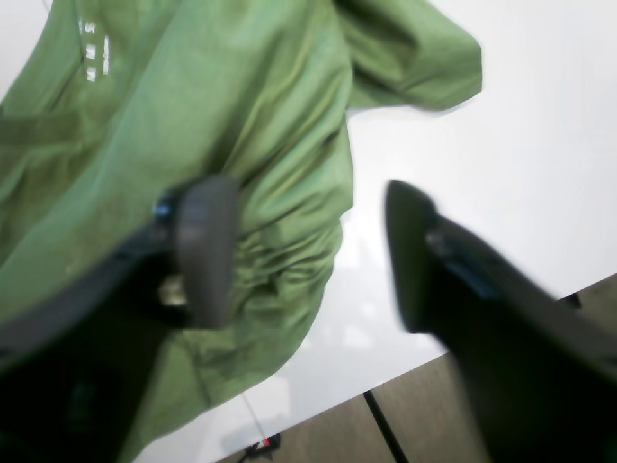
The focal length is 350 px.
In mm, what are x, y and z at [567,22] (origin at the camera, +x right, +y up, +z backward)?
(205, 166, -277)

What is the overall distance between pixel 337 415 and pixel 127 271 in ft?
3.711

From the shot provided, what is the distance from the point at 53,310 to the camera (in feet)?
0.206

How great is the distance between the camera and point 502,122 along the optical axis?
0.277 meters

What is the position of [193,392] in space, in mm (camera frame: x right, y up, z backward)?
(-83, -116, -253)

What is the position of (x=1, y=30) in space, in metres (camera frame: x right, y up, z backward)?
(-0.208, 0.136, -0.234)

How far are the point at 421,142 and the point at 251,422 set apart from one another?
253 millimetres

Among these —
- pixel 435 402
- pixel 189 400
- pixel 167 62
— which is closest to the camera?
pixel 167 62

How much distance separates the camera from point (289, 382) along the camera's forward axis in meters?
0.274

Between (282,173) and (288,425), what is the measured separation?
0.201 meters

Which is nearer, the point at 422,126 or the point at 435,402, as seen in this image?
the point at 422,126

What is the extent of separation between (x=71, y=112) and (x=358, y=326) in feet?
0.838

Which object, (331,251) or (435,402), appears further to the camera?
(435,402)

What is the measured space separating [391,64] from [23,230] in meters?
0.269

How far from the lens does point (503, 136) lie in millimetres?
278

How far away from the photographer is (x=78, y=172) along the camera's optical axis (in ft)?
0.782

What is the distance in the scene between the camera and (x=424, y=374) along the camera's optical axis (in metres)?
1.082

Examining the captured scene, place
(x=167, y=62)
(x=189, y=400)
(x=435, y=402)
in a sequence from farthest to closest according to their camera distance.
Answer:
(x=435, y=402)
(x=189, y=400)
(x=167, y=62)

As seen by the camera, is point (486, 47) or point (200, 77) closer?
point (200, 77)

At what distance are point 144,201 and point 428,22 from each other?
18.8cm

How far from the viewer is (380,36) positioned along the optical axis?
21.4 centimetres

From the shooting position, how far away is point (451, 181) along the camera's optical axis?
0.275m

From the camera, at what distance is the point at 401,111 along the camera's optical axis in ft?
0.874
